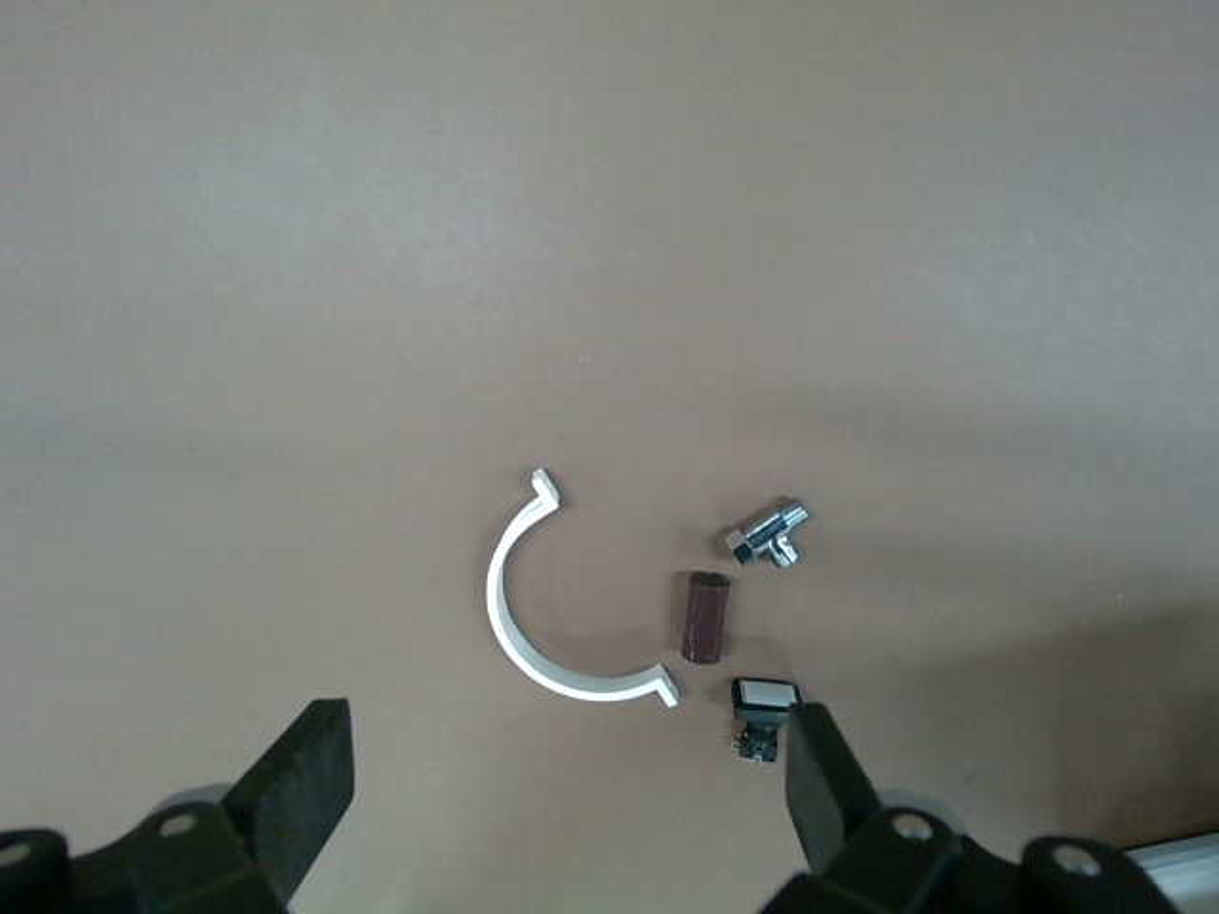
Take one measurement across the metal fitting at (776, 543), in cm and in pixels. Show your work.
Actual size ≈ 3.8 cm
Opposite edges: (762, 518), (788, 565)
Apparent size = √((788 - 762)² + (565 - 518)²) = 54 px
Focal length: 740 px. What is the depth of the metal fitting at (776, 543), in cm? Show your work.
Distance = focal length · actual size / apparent size = 740 · 3.8 / 54 = 52.1 cm
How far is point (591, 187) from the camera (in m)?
0.488
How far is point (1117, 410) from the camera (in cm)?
50.5
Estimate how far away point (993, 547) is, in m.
0.530
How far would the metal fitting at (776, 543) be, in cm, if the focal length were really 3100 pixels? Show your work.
Distance = focal length · actual size / apparent size = 3100 · 3.8 / 54 = 218.1 cm
